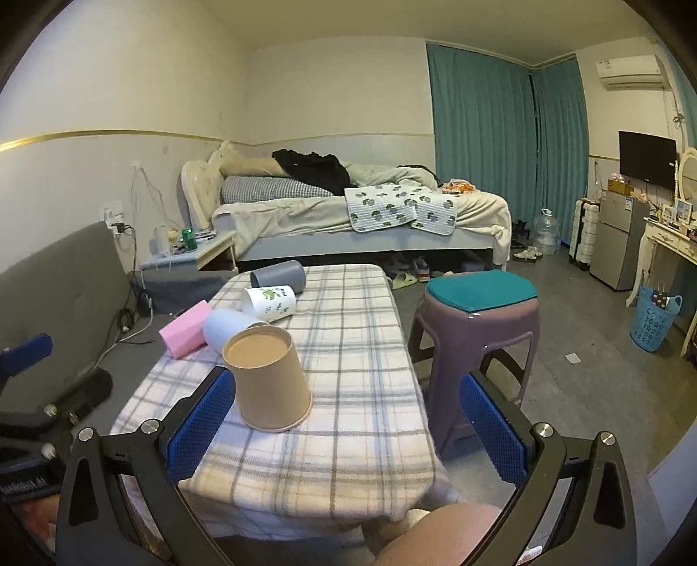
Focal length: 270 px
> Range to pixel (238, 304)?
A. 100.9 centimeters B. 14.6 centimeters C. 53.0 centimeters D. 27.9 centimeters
C
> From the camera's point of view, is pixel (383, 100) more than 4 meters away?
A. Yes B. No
B
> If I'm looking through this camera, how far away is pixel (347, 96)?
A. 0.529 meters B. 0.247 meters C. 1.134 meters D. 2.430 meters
D
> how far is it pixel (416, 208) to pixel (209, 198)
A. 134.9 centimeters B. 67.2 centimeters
A
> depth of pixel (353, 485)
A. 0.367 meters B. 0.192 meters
B
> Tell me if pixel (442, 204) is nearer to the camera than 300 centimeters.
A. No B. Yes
B
